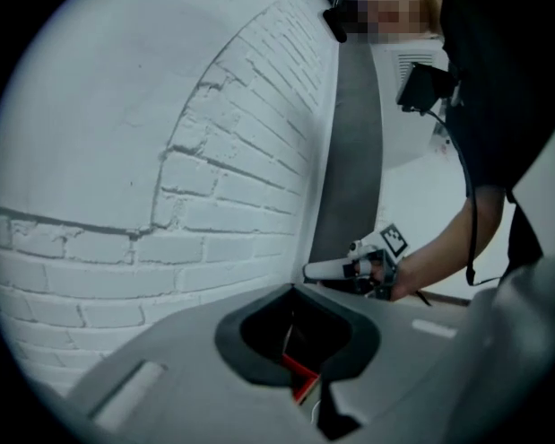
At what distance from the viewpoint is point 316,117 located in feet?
1.34

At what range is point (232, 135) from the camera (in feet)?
0.75

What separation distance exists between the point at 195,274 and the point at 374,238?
0.33 meters

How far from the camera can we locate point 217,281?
26.9 cm

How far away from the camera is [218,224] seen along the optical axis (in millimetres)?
252

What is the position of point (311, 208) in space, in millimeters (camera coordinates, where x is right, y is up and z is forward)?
(119, 47, 460)

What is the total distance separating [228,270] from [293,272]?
0.25 meters

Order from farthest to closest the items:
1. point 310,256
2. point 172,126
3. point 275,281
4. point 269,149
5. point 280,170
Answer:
point 310,256, point 275,281, point 280,170, point 269,149, point 172,126

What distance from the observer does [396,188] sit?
2136 mm

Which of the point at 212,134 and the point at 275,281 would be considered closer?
the point at 212,134

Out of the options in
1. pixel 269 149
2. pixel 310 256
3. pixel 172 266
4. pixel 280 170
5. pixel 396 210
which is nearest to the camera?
pixel 172 266

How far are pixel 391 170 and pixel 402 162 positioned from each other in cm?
31.0

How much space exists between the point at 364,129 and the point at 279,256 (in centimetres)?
52.8

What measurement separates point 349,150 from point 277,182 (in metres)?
0.30

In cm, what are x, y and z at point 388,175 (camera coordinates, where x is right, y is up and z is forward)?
(232.7, 97.4, 223.8)

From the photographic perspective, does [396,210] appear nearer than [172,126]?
No

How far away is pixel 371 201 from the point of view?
35.8 cm

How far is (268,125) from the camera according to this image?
0.925 ft

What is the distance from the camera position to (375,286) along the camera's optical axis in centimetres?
17.1

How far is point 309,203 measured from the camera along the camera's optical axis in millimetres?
454

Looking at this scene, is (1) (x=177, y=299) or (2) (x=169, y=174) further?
(1) (x=177, y=299)

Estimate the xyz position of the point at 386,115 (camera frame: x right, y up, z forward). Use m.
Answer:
(1.577, 1.554, 1.287)

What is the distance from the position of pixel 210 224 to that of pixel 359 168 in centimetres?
46.1
